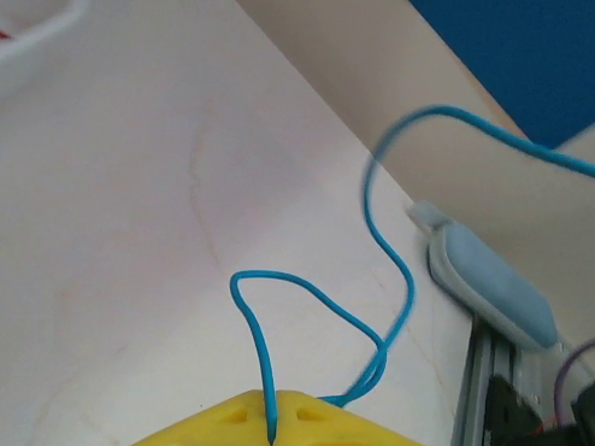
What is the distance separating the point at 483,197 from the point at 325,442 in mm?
594

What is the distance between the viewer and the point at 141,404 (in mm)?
221

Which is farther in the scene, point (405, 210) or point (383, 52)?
point (383, 52)

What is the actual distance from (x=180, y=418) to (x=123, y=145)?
0.585 feet

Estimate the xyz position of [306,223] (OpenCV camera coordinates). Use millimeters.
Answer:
(7, 1, 400)

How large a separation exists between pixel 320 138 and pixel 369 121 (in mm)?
144

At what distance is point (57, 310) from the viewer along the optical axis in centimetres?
21.9

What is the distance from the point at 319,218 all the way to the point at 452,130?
268mm

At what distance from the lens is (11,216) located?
22.9cm

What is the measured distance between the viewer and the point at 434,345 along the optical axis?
1.399 ft

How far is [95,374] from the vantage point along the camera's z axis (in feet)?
0.70

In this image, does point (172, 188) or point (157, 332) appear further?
point (172, 188)

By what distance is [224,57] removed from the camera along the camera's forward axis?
464 mm

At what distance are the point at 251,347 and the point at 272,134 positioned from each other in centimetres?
22.4

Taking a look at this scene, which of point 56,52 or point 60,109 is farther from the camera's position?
point 56,52

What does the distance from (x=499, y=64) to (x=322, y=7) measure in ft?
0.71

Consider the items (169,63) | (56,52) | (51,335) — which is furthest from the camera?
(169,63)

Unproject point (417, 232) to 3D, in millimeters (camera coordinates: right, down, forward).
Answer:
(131, 10, 530)

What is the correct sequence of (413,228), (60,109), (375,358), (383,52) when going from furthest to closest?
1. (383,52)
2. (413,228)
3. (375,358)
4. (60,109)

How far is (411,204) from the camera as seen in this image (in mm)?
562

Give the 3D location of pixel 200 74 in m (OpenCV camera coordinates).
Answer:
(-0.086, -0.132, 0.420)

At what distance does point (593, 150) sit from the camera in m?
0.55

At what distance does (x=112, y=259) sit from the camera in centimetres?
25.5
